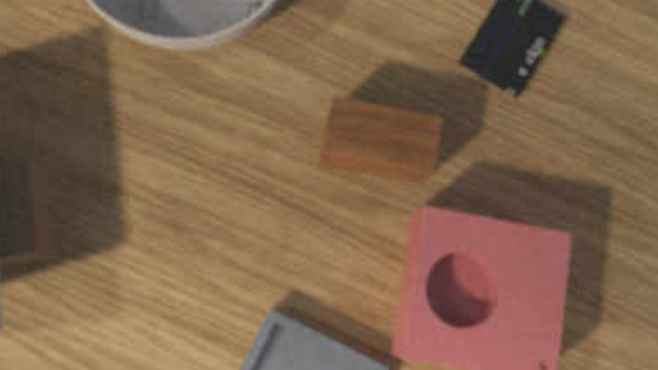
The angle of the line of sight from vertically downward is 9°.
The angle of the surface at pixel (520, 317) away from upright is 90°.
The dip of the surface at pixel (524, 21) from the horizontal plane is 0°.
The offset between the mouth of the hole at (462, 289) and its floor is 0.8 inches.
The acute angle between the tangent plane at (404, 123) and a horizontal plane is 0°.
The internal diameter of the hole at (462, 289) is 1.6 inches.
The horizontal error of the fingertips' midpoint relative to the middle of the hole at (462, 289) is 3.9 inches.
